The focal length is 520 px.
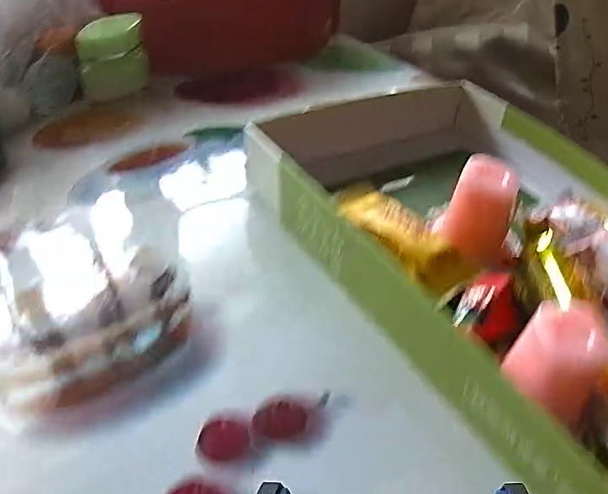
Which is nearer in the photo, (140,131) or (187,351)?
(187,351)

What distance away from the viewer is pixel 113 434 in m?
0.163

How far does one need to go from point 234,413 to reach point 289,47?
35.4cm

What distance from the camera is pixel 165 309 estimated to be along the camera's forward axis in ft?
0.684

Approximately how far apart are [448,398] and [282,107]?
0.251m

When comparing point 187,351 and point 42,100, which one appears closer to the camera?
point 187,351

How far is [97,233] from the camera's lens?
0.250m

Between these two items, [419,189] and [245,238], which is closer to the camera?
[245,238]

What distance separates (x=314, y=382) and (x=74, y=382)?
0.093 meters

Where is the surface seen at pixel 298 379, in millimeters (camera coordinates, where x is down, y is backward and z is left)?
(47, -180, 2)

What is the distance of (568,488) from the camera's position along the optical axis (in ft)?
0.404

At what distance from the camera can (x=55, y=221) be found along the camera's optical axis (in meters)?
0.262

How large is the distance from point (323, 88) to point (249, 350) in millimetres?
255

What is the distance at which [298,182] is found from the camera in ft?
0.709

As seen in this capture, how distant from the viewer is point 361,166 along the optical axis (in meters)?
0.284

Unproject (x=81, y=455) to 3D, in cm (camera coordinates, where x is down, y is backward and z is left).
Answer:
(6.7, -15.7, 7.9)

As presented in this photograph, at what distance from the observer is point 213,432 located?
0.164 m

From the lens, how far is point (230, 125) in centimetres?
33.7

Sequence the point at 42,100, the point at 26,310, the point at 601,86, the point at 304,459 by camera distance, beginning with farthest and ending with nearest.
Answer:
the point at 601,86 > the point at 42,100 > the point at 26,310 > the point at 304,459

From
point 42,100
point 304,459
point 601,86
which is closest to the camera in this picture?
point 304,459

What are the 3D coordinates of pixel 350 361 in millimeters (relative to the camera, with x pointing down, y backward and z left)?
(42, -186, -17)

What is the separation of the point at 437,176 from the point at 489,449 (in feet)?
0.543

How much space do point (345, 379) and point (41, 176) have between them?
9.48 inches
